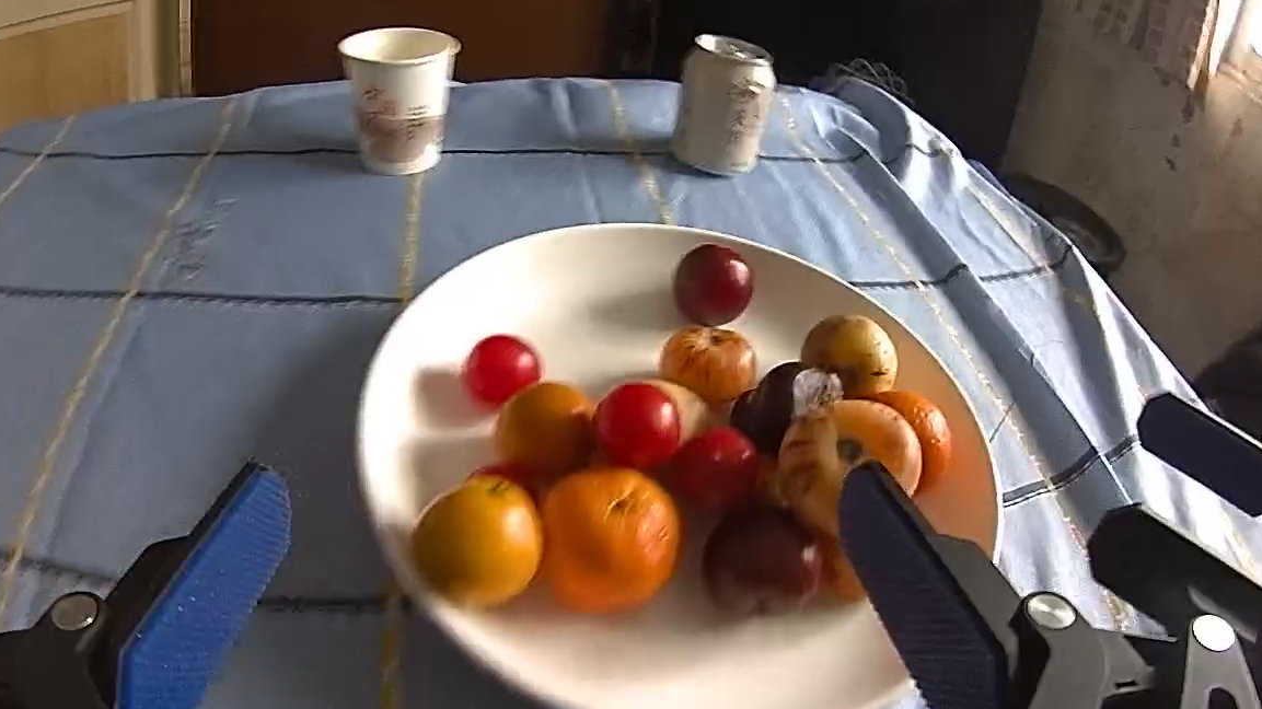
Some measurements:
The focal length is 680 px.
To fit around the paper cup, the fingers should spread 63 millimeters.
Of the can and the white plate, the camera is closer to the white plate.
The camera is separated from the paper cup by 397 millimeters.
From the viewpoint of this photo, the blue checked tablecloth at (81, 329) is 283 millimeters away.
